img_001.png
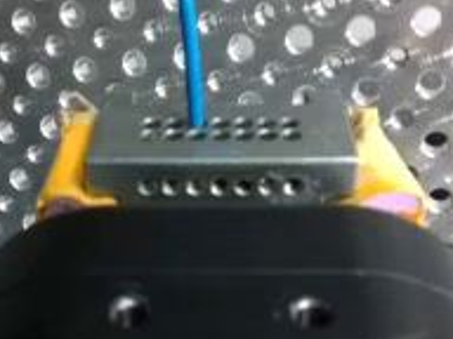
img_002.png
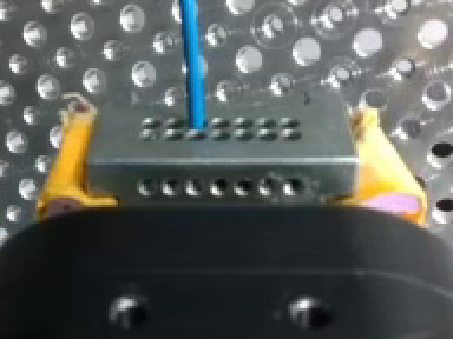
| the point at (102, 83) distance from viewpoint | 0.266 metres |
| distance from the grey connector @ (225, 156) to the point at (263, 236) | 0.036 metres |
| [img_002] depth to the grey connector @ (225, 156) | 0.111 metres |
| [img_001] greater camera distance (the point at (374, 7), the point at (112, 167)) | The point at (374, 7) |
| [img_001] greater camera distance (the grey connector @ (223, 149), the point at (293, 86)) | The point at (293, 86) |
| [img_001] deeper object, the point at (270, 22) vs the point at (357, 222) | The point at (270, 22) |
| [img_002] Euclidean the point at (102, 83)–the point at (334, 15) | 0.089 metres |
